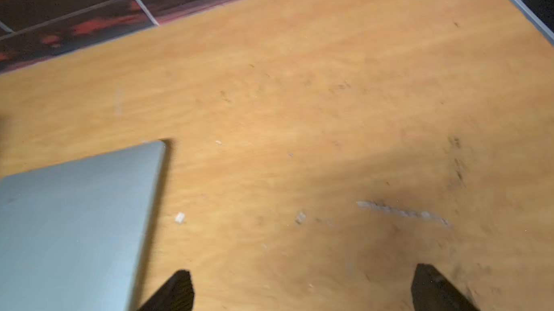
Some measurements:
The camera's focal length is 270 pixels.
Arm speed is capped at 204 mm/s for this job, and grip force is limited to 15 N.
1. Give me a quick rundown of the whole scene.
Worn, wood-coloured tabletop, mostly clear, with scuffs and a few small pale marks or scraps. A flat silver-grey object with a rounded corner sits at the left, and two black gripper tips poke in at the bottom. There's a dark, reddish-brown area with pale lines past the top left edge.
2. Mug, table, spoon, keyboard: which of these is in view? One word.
Table
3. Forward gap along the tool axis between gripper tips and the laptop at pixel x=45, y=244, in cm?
12.0 cm
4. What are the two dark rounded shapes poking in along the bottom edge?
They're the tips of the gripper's fingers.
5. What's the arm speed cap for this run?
204 mm/s
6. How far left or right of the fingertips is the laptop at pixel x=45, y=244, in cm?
left by 23.6 cm
